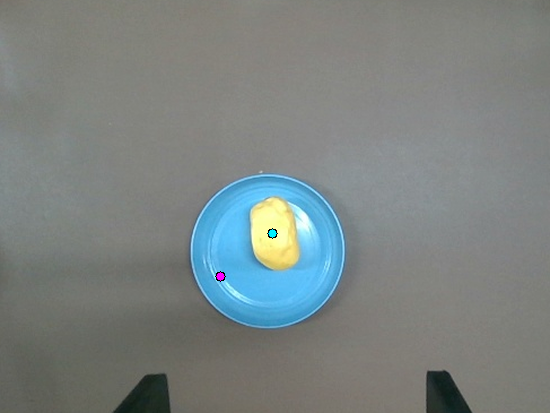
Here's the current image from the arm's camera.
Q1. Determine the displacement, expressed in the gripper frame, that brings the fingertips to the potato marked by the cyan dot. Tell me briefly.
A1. 5.2 cm to the left, 0.0 cm up and 37.5 cm forward from the fingertips.

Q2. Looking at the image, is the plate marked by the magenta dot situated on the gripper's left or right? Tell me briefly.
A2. That's left.

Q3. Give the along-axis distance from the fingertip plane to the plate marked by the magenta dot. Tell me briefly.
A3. 40.3 cm along the approach axis.

